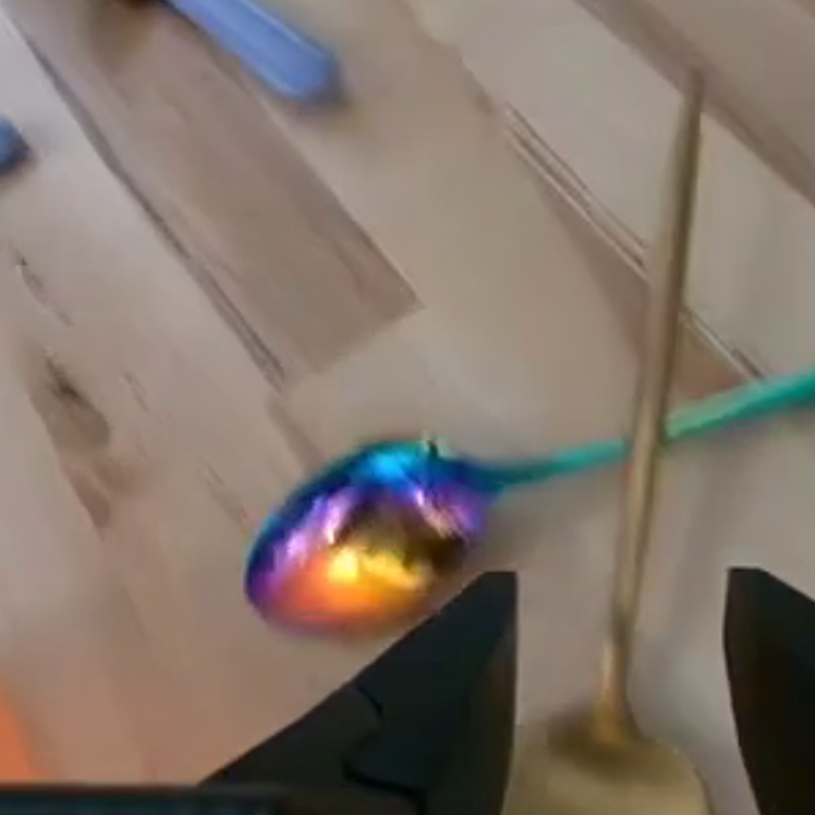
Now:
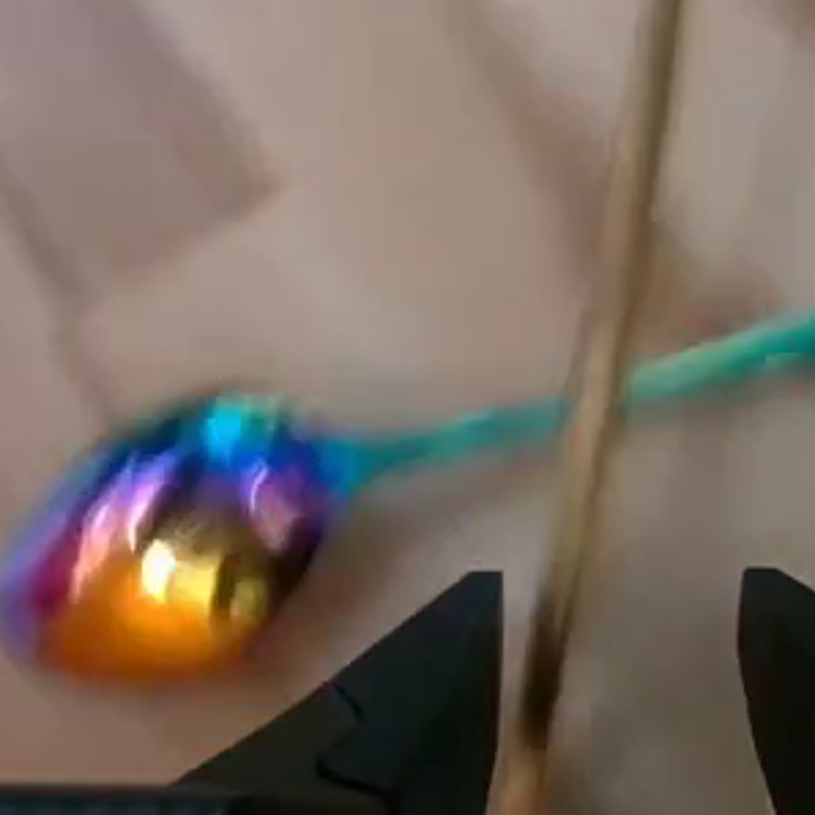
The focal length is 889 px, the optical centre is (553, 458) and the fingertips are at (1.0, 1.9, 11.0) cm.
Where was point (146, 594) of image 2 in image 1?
[344, 576]
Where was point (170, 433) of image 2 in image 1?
[350, 471]
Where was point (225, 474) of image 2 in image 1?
[393, 496]
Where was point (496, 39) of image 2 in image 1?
[560, 194]
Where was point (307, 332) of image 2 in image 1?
[444, 399]
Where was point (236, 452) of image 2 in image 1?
[399, 482]
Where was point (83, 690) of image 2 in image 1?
[308, 637]
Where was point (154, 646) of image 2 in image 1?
[353, 609]
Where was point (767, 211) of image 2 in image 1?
[761, 302]
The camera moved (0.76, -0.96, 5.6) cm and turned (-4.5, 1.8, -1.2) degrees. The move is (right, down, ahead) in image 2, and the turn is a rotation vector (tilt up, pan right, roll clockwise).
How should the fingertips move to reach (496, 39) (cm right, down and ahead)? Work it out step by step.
Match in image 1: (560, 194)
Lens distortion: small
Without the rotation = (560, 194) rotated by (4.5, -1.8, 1.2) degrees = (538, 116)
Parallax in y = 116 − 39 = 77 px
Pixels from centre = 116 − 458 = -342 px
Depth = (focal length × move down − pixels from centre × move ahead) / parallax = (889 × (-0.96) − (-342) × 5.6) / 77 = (-853.44 − (-1915.2)) / 77 = 1061.76 / 77 = 13.8 cm
Right of the camera = (x − centre x) × depth / focal length = (496 − 553) × 13.8 / 889 = -0.9 cm
Down from the camera = (y − centre y) × depth / focal length = (39 − 458) × 13.8 / 889 = -6.5 cm
Offset = (right, down, depth) − fingertips = (-0.9, -6.5, 13.8) − (1.0, 1.9, 11.0) = (-1.9, -8.4, 2.8) cm
Between the fingers? no
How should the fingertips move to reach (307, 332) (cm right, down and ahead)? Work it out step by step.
Match in image 1: (444, 399)
Lens distortion: small
Without the rotation = (444, 399) rotated by (4.5, -1.8, 1.2) degrees = (416, 325)
Parallax in x = 416 − 307 = 109 px
Pixels from centre = 416 − 553 = -137 px
Depth = (focal length × move right − pixels from centre × move ahead) / parallax = (889 × 0.76 − (-137) × 5.6) / 109 = (675.64 − (-767.2)) / 109 = 1442.84 / 109 = 13.2 cm
Right of the camera = (x − centre x) × depth / focal length = (307 − 553) × 13.2 / 889 = -3.7 cm
Down from the camera = (y − centre y) × depth / focal length = (332 − 458) × 13.2 / 889 = -1.9 cm
Offset = (right, down, depth) − fingertips = (-3.7, -1.9, 13.2) − (1.0, 1.9, 11.0) = (-4.7, -3.8, 2.2) cm
Between the fingers? no
